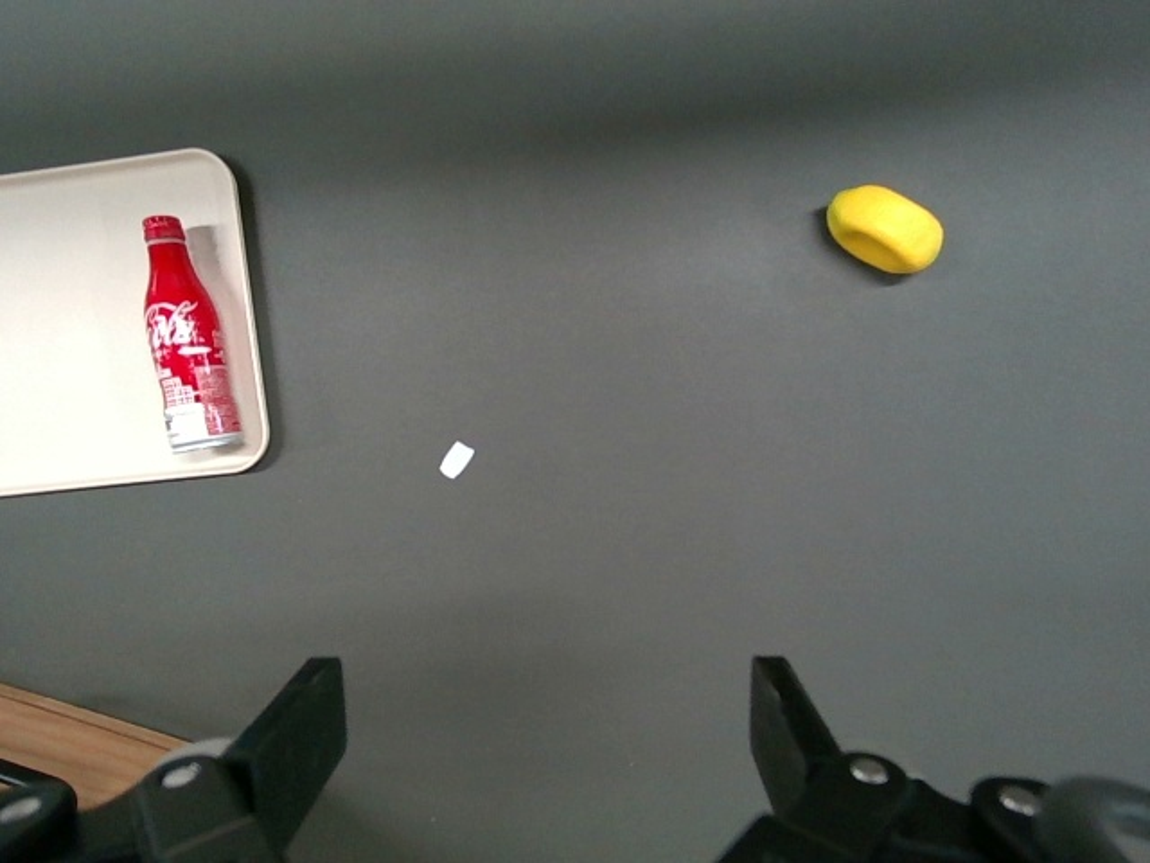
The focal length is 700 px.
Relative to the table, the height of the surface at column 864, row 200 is 4.4cm.
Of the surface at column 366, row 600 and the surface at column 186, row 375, the surface at column 186, row 375 is higher.
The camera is 55.8cm above the table.
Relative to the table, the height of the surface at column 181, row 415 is 4.9cm.
